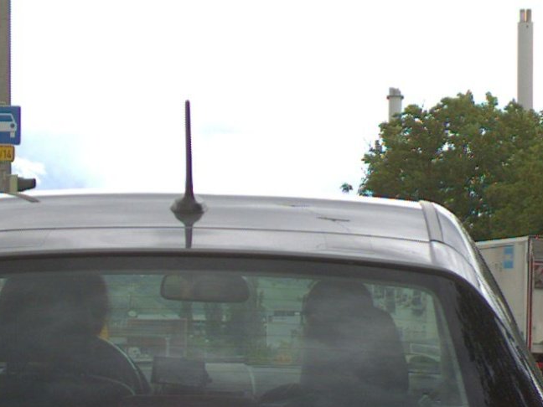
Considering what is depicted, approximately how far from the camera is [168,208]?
6.16 m

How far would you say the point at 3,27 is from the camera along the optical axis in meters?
43.5

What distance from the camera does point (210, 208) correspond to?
6.10 meters

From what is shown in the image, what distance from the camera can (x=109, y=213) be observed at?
5.67m

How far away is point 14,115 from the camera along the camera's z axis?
43603 mm

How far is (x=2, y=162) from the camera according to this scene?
43.6m

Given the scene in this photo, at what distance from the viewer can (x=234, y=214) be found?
19.0 ft
